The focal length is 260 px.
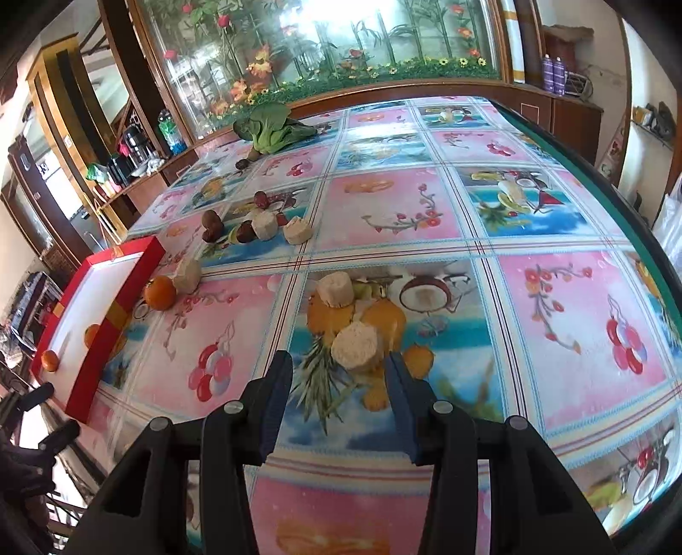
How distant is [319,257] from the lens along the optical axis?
0.671 feet

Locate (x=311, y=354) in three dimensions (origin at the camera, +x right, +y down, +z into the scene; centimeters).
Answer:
(-1.5, 3.8, 14.9)

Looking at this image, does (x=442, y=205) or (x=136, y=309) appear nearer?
(x=442, y=205)

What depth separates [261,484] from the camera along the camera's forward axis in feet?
0.33

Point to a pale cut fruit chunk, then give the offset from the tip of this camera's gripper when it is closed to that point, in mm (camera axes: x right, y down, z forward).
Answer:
(356,345), offset (8, -8, 0)

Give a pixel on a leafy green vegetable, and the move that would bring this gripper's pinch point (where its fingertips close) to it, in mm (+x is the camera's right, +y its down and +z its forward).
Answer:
(269, 128), offset (-125, -323, 268)

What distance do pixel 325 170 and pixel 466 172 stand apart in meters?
0.17

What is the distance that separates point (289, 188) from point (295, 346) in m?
0.22

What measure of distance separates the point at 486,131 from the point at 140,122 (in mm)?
1795

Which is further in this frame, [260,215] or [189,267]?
[260,215]

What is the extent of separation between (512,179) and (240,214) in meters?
0.31

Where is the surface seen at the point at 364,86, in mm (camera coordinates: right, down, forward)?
(120, -927, 945)

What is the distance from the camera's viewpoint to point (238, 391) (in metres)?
0.14

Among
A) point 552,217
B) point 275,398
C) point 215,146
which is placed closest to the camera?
point 275,398

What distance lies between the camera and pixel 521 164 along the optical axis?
0.23 metres

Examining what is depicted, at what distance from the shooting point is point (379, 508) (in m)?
0.08

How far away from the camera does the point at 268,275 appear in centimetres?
20.5

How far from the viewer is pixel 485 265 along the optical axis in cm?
15.8

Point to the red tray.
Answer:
(100, 337)

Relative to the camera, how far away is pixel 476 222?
0.19m
